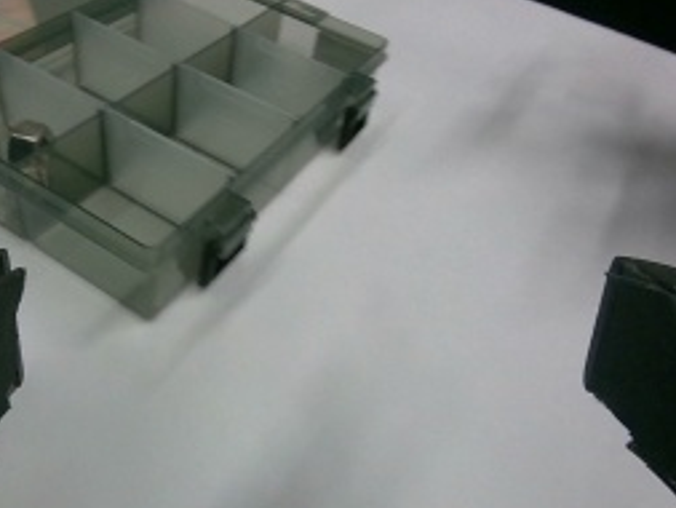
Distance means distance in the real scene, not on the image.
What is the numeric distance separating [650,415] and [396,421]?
130 mm

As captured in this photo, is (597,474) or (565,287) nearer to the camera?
(597,474)

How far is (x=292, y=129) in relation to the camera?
0.779ft

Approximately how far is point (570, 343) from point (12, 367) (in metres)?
0.227

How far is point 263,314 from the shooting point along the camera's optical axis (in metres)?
0.222

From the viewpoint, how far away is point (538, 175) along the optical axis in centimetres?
33.4

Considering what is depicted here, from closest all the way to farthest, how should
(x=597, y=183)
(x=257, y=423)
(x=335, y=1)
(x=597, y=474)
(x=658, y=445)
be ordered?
(x=658, y=445) → (x=257, y=423) → (x=597, y=474) → (x=597, y=183) → (x=335, y=1)

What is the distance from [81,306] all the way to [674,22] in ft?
1.737

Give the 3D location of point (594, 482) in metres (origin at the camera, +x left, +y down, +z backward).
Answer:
(-0.087, 0.079, -0.214)

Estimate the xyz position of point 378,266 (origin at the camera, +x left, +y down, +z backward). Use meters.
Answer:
(-0.016, 0.005, -0.256)

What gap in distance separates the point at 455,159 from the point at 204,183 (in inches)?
6.26

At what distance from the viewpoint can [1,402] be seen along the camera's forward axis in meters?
0.076

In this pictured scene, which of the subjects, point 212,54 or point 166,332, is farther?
point 212,54

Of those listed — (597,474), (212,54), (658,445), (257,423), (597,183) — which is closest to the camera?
(658,445)

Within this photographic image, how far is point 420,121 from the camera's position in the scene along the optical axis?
13.47 inches

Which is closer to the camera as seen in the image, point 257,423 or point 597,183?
point 257,423

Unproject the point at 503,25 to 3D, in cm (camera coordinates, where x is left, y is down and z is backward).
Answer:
(-12.4, -17.4, -46.4)

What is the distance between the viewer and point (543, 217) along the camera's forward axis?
0.309 m

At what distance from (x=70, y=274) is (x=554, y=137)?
287mm

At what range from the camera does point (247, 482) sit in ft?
0.583

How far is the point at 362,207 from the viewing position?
0.279 metres

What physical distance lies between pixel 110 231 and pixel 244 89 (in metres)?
0.150

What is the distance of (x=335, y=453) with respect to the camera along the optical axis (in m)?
0.193
